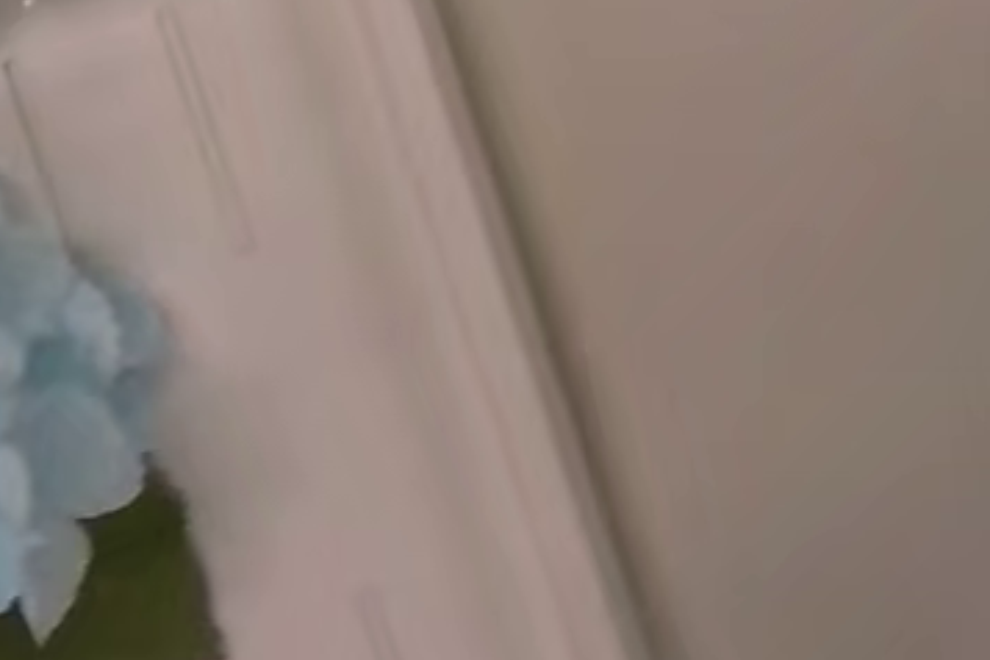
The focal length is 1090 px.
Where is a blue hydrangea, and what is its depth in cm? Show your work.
Pixel: (1, 392)
Edge pixels: (20, 209), (20, 608)
Apparent span = 608 - 209 = 399 px
Actual span ≈ 12.0 cm
Distance from the camera = focal length × actual span / apparent span = 1090 × 12.0 / 399 = 32.8 cm
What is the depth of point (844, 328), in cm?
33.1
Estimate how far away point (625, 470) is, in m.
0.334
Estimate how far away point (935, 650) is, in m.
0.337
